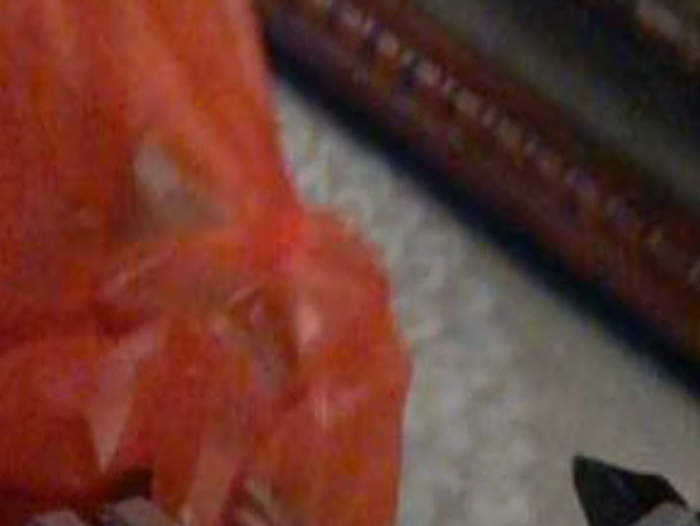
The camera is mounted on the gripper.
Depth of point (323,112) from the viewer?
about 80.0 centimetres
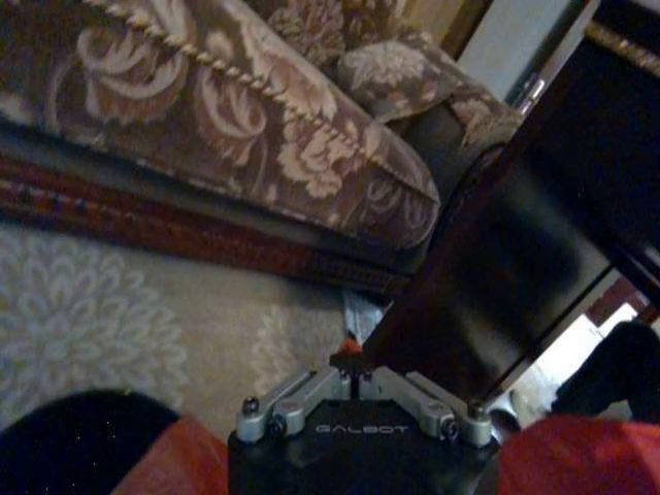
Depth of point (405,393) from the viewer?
about 14.5 centimetres
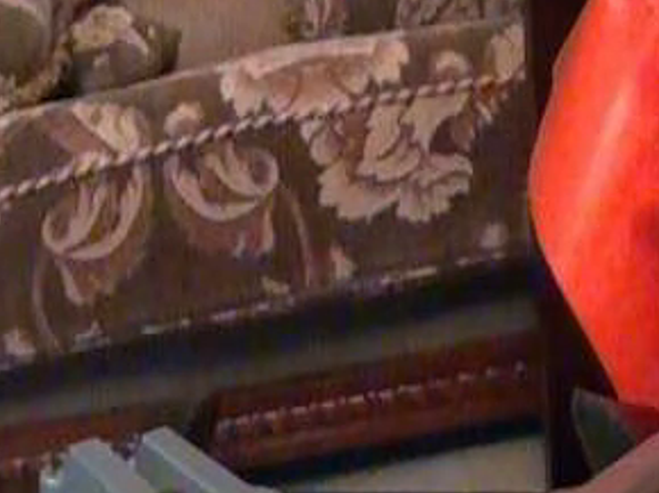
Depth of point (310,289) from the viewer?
about 88.7 centimetres
